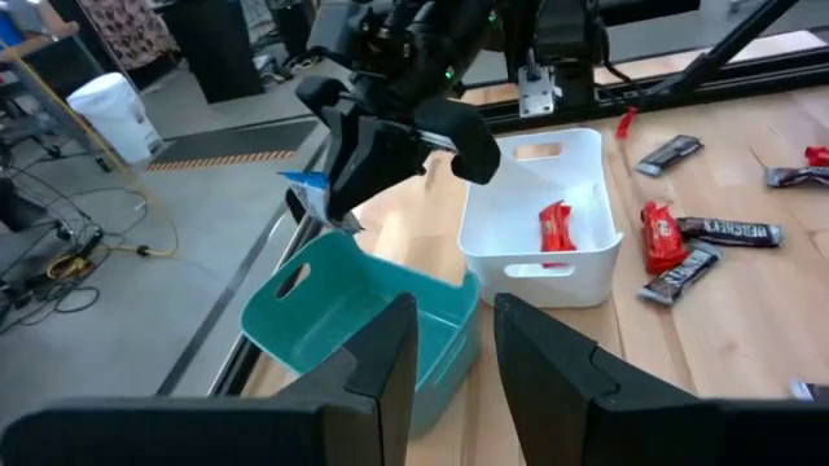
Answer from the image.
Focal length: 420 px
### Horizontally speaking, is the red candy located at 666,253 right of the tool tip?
Yep

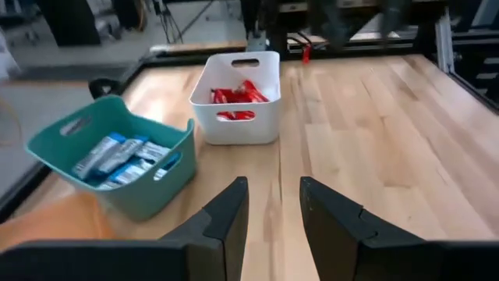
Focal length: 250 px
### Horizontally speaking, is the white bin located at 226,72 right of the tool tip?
Nope

